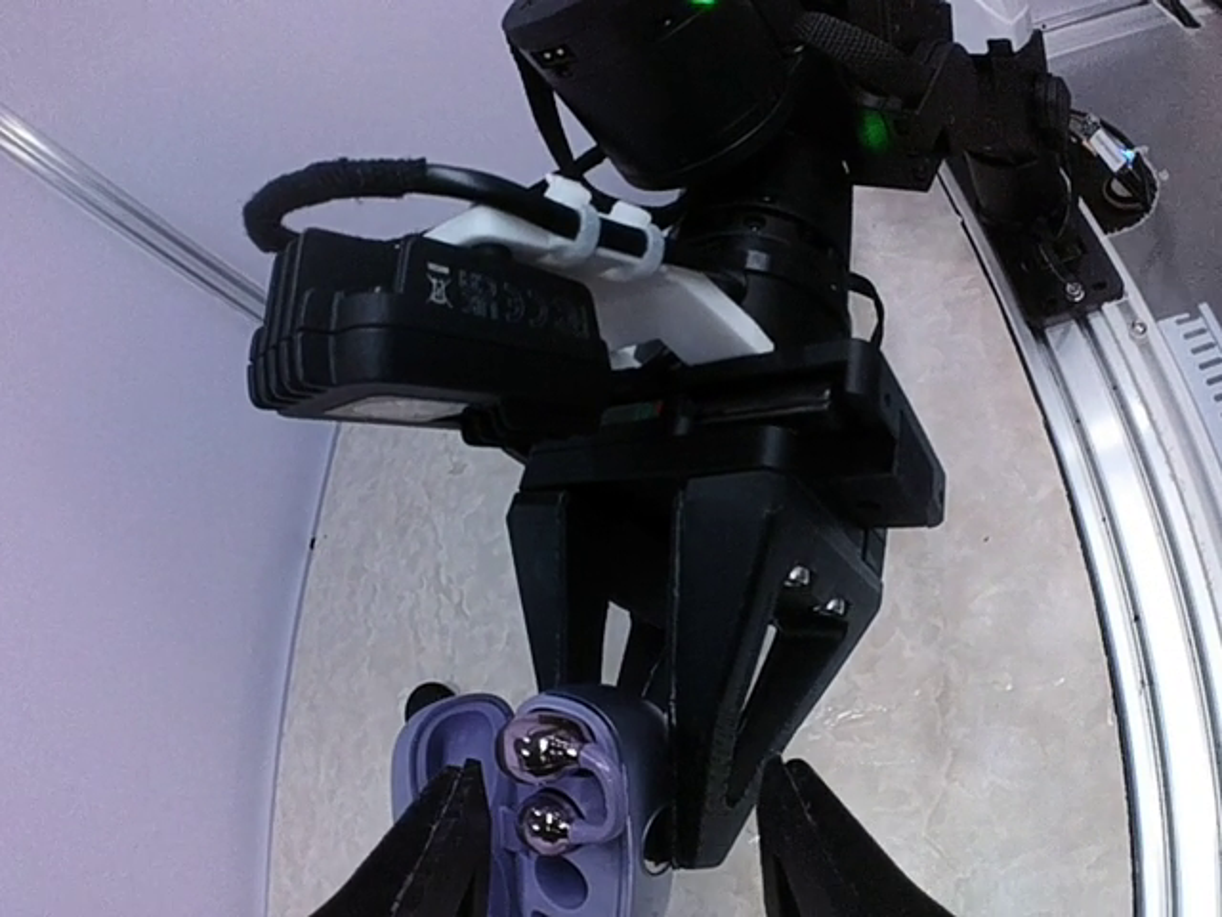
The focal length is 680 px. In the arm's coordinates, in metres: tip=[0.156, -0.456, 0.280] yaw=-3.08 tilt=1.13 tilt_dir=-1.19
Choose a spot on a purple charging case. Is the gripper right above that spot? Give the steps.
Purple charging case: pixel (583, 870)
Where the gripper would land: (705, 800)
Offset right in the image ≈ -0.022 m
Offset up in the image ≈ -0.013 m
Image right, in the arm's axes = (cos(yaw), sin(yaw)) = (cos(-3.08), sin(-3.08)) = (-0.998, -0.062)
Image up, in the arm's axes = (-sin(yaw), cos(yaw)) = (0.062, -0.998)
Move = offset right × image right + offset up × image up = -0.022 × (-0.998, -0.062) + (-0.013) × (0.062, -0.998) = (0.021, 0.014) m
Target = tip + move = (0.156, -0.456) + (0.021, 0.014) = (0.177, -0.442) m
Length of the move = √(0.021² + 0.014²) = 0.025 m
Lined up (within 0.02 m)? 0.025 ≥ 0.02, so no
